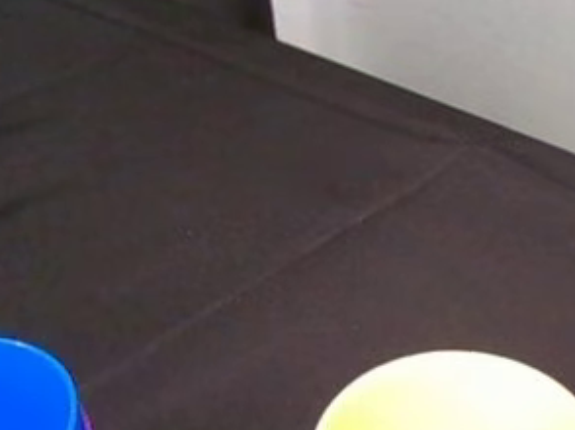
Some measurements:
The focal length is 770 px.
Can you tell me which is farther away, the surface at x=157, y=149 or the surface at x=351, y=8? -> surface at x=351, y=8
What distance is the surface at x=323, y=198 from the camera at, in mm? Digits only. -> 404
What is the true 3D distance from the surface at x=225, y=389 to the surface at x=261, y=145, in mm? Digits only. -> 194
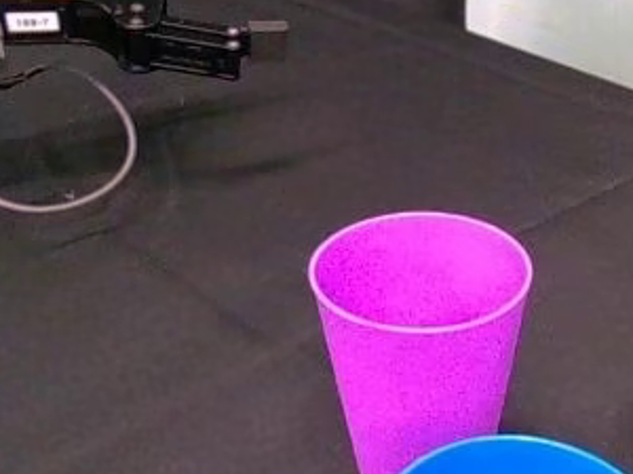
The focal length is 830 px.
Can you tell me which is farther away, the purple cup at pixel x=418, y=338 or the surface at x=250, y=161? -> surface at x=250, y=161
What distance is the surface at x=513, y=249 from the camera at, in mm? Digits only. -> 240
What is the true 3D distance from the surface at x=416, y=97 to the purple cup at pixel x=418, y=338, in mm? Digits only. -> 377
